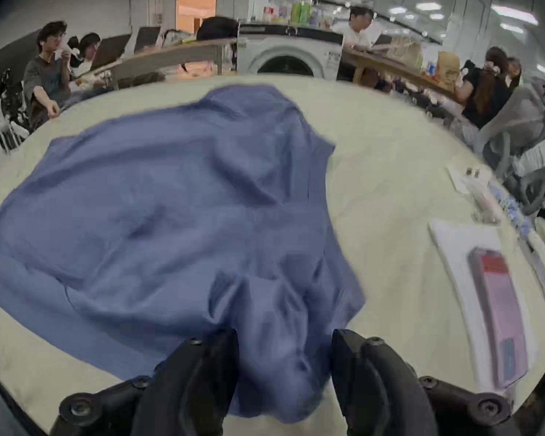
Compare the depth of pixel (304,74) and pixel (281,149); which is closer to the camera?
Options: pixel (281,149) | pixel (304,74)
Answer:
pixel (281,149)
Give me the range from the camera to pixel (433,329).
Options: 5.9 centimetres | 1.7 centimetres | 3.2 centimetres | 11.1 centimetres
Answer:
11.1 centimetres
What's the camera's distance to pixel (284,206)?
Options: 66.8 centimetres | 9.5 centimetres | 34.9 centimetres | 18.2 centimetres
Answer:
18.2 centimetres
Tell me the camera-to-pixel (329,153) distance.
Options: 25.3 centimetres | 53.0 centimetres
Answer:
25.3 centimetres
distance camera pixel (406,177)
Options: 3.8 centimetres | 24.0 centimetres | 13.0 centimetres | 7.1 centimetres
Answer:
24.0 centimetres
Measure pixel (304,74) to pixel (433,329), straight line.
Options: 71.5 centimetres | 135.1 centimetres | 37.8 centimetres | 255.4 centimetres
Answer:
135.1 centimetres
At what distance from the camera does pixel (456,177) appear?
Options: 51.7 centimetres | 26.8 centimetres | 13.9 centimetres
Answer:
26.8 centimetres
